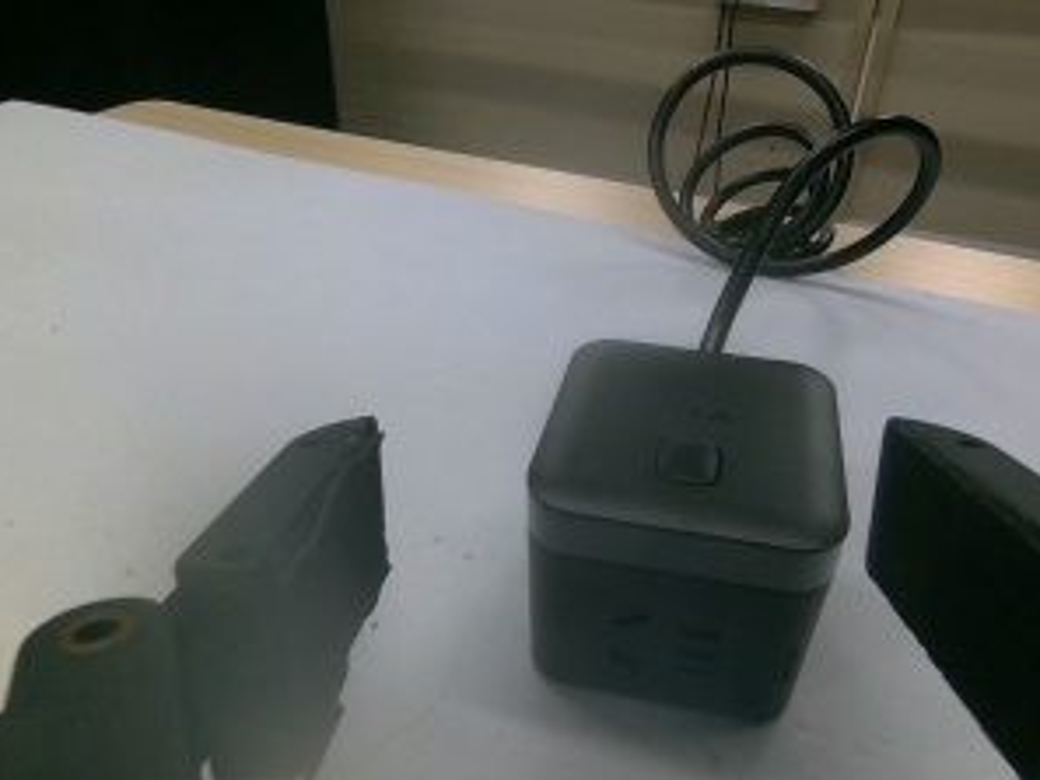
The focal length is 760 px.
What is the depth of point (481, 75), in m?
1.46
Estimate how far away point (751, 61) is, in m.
0.32
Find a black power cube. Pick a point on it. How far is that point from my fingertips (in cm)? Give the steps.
Where the fingertips would meet: pixel (619, 463), depth ≈ 11.2 cm
Black power cube: pixel (688, 470), depth ≈ 14.3 cm
Ahead = object depth - fingertip depth = 14.3 - 11.2 = 3.1 cm
Right of the fingertips ≈ 1.5 cm
Down from the fingertips ≈ 0.3 cm
Distance = sqrt(ahead^2 + right^2 + down^2) = sqrt(3.1^2 + 1.5^2 + 0.3^2) = 3.5 cm
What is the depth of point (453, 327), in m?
0.29
